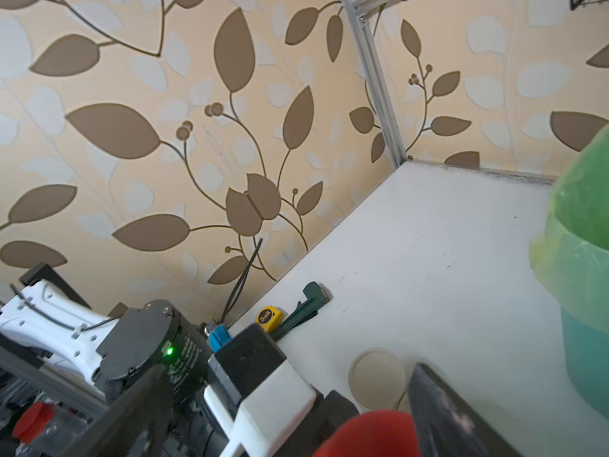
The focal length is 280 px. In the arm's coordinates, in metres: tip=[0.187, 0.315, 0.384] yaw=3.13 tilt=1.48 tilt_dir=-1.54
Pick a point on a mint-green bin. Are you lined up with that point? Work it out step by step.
Mint-green bin: pixel (606, 252)
Going straight down, the gripper lands: below the picture
Gap right in the picture ≈ 0.173 m
Gap up in the picture ≈ 0.093 m
Picture right, in the arm's axes = (cos(yaw), sin(yaw)) = (cos(3.13), sin(3.13)) = (-1.000, 0.012)
Picture up, in the arm's axes = (-sin(yaw), cos(yaw)) = (-0.012, -1.000)
Move = gap right * picture right + gap up * picture up = 0.173 * (-1.000, 0.012) + 0.093 * (-0.012, -1.000) = (-0.174, -0.091) m
Target = tip + move = (0.187, 0.315) + (-0.174, -0.091) = (0.013, 0.224) m
Length of the move = sqrt((-0.174)^2 + (-0.091)^2) = 0.196 m
Lined up (within 0.02 m)? 0.196 >= 0.02, so no
